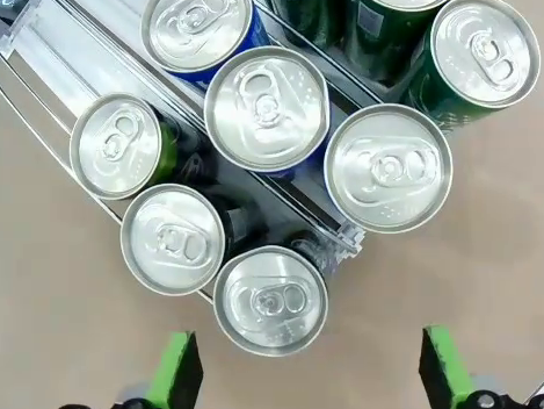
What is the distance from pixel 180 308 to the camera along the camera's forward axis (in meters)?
0.324

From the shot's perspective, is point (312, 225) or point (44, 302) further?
point (44, 302)

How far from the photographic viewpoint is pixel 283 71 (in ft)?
0.541

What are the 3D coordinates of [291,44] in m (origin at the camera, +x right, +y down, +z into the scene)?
(0.013, -0.118, 0.293)

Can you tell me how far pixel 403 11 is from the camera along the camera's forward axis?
0.512 feet

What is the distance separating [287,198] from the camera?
0.983ft

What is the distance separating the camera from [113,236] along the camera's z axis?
32.9cm

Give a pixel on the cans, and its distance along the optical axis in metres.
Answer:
(266,109), 0.166 metres

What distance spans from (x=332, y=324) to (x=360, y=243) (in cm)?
6.7

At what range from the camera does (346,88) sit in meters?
0.285

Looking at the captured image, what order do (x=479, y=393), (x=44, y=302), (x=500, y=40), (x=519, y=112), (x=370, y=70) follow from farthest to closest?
(x=44, y=302) > (x=519, y=112) > (x=370, y=70) > (x=500, y=40) > (x=479, y=393)

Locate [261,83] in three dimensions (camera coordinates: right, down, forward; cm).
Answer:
(-0.5, -5.0, 16.6)

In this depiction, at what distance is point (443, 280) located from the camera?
29.6 cm

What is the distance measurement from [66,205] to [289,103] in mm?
255

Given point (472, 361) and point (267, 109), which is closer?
point (267, 109)

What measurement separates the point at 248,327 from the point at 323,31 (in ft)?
0.611

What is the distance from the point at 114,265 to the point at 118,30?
7.74 inches

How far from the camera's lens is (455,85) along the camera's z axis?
0.508ft
